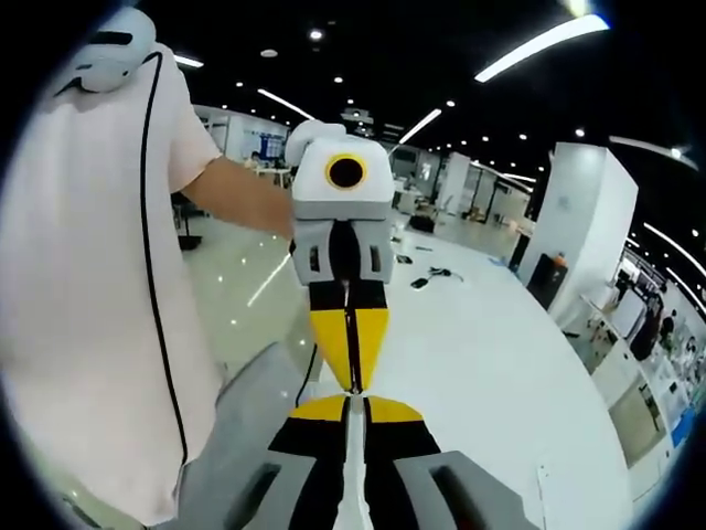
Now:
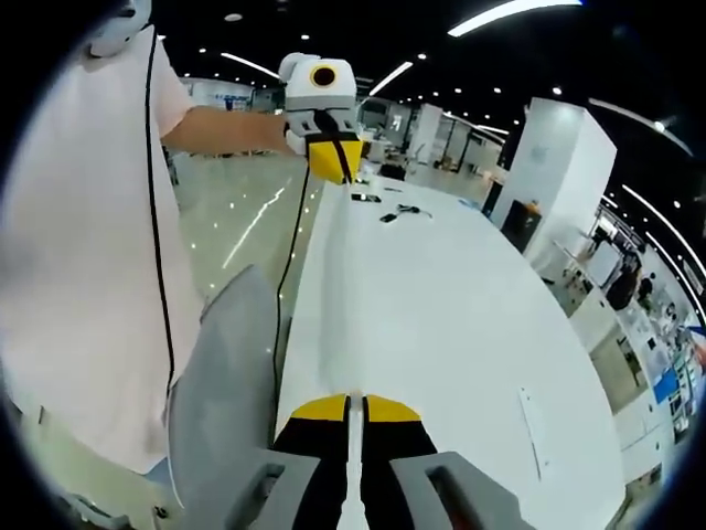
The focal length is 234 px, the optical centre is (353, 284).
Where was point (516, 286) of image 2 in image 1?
[544, 354]
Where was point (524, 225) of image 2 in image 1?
[550, 279]
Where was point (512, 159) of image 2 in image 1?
[539, 210]
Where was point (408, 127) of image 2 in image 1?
[437, 176]
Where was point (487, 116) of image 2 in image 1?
[512, 164]
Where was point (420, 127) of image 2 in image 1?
[449, 176]
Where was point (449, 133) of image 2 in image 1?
[476, 182]
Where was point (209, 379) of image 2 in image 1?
[224, 460]
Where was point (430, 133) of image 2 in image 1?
[459, 183]
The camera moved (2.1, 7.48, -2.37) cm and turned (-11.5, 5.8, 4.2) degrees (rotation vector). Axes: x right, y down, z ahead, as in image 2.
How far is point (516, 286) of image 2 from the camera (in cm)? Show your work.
Match in image 1: (544, 354)
Lens distortion: too large to triangulate
Estimated depth: about 84.8 cm
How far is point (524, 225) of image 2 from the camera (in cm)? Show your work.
Match in image 1: (550, 279)
Lens distortion: too large to triangulate
Estimated depth: about 215.2 cm
